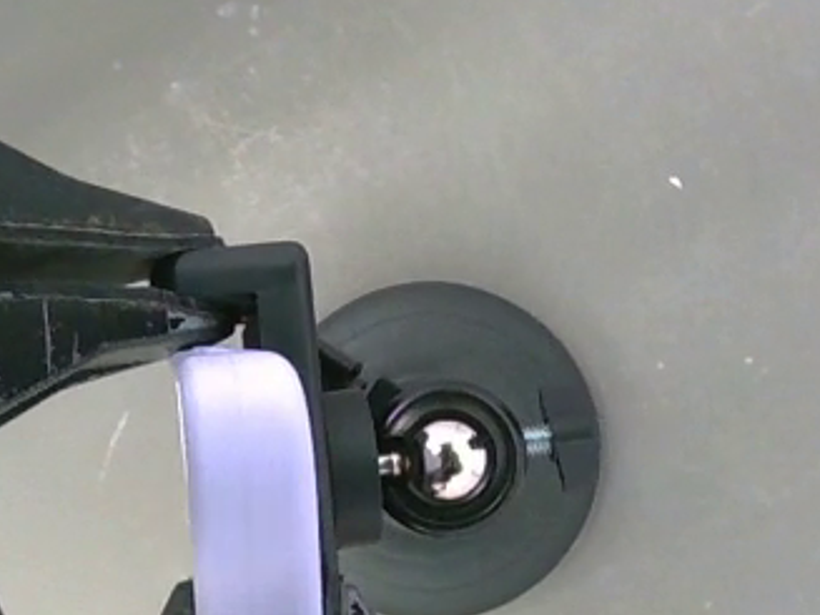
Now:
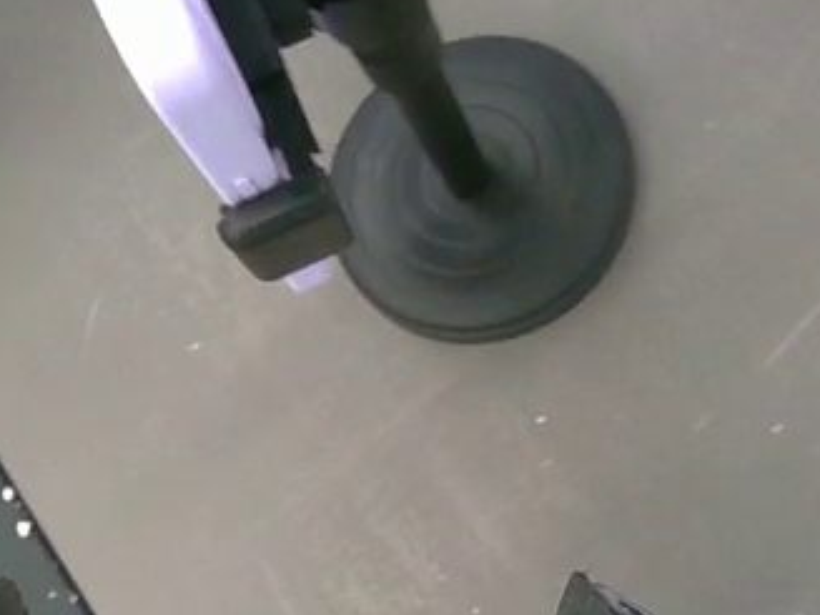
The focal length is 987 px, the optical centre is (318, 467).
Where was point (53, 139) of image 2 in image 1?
hidden
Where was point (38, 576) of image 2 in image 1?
out of view
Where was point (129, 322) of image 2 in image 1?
[161, 455]
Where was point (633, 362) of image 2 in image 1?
out of view
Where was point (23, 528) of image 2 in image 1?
out of view
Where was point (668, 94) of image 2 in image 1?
out of view
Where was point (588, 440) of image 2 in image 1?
out of view
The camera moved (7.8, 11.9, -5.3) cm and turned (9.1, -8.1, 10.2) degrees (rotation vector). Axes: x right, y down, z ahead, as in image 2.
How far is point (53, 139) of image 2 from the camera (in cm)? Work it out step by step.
Same point in image 1: hidden, so can't triangulate
Depth ≈ 43.1 cm
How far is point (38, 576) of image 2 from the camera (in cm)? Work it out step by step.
Same point in image 1: out of view, so can't triangulate
Depth ≈ 41.8 cm
